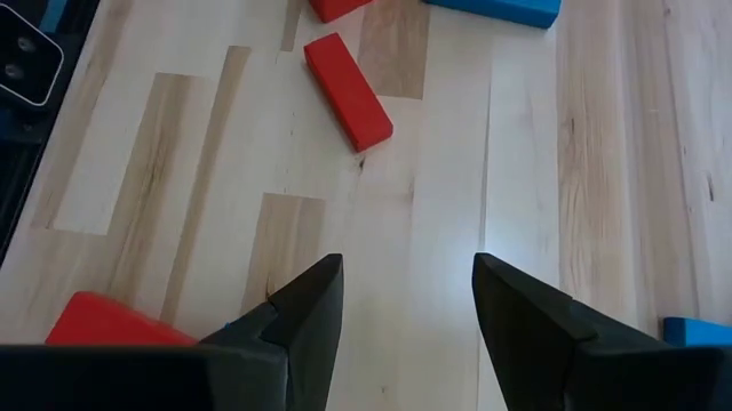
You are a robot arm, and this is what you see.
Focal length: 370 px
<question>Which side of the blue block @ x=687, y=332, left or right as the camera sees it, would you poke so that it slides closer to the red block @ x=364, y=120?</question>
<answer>Right.</answer>
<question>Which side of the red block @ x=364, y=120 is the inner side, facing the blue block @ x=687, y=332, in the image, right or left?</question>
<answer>Right.</answer>
